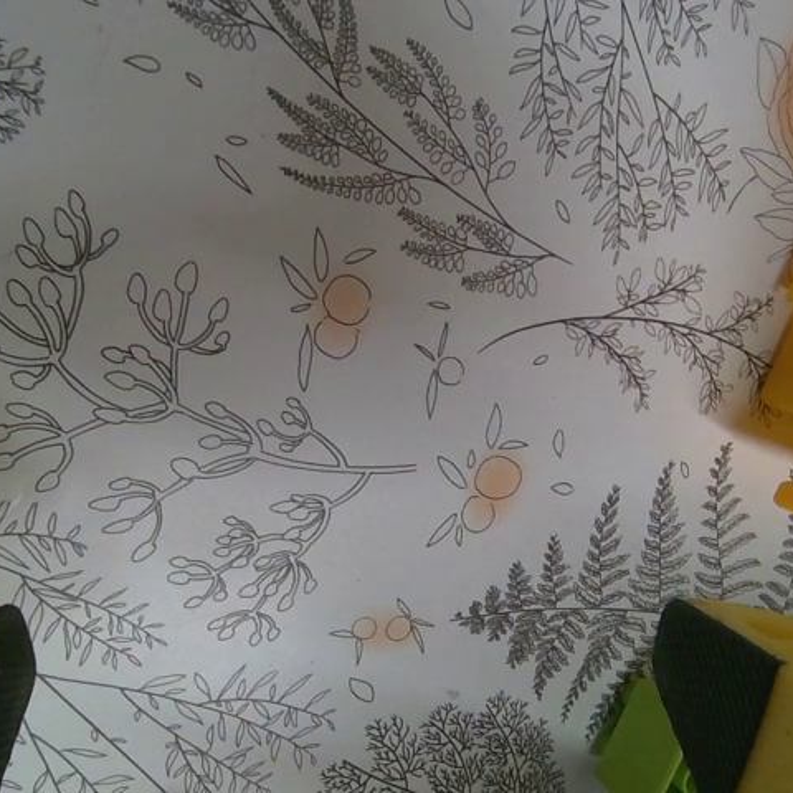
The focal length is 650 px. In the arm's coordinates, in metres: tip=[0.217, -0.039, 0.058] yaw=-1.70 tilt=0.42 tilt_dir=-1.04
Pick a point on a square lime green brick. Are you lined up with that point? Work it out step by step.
Square lime green brick: pixel (641, 760)
Going straight down, the gripper lands at: (265, 516)
Error right in the picture ≈ 0.096 m
Error up in the picture ≈ -0.078 m
Picture right, in the arm's axes = (cos(yaw), sin(yaw)) = (cos(-1.70), sin(-1.70)) = (-0.129, -0.992)
Picture up, in the arm's axes = (-sin(yaw), cos(yaw)) = (0.992, -0.129)
Move = error right · picture right + error up · picture up = 0.096 · (-0.129, -0.992) + (-0.078) · (0.992, -0.129) = (-0.090, -0.085) m
Goal = tip + move = (0.217, -0.039) + (-0.090, -0.085) = (0.127, -0.124) m
Length of the move = √((-0.090)² + (-0.085)²) = 0.124 m
Lined up (within 0.02 m)? 0.124 ≥ 0.02, so no
